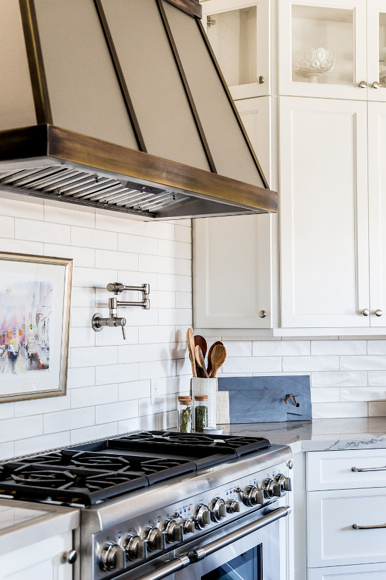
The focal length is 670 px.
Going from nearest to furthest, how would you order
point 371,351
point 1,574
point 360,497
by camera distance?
point 1,574 → point 360,497 → point 371,351

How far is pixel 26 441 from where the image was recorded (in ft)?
7.35

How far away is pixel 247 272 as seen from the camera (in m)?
3.06

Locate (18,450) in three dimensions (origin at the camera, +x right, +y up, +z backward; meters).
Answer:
(-0.57, -0.52, -2.21)

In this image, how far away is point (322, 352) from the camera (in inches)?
134

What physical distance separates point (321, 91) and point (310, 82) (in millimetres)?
85

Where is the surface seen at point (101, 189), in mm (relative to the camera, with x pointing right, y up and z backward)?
(-299, 330, -2199)

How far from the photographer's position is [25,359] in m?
2.22

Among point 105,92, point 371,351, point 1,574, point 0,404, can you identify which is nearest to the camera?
point 1,574

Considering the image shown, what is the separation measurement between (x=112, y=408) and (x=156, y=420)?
0.33 m

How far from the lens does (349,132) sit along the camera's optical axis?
3070 mm

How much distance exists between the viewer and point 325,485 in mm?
2671

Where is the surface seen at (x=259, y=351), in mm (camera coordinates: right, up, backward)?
(330, -305, -3340)

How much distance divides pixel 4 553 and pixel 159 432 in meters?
1.26

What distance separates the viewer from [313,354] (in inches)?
134

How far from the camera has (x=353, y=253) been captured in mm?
3046

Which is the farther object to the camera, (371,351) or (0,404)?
(371,351)

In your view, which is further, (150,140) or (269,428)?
(269,428)

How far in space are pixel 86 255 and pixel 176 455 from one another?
0.81m

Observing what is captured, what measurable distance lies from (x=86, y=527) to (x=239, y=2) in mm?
2434

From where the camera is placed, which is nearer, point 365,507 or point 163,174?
point 163,174

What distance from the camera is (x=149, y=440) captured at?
251 cm

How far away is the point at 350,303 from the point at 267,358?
547 millimetres
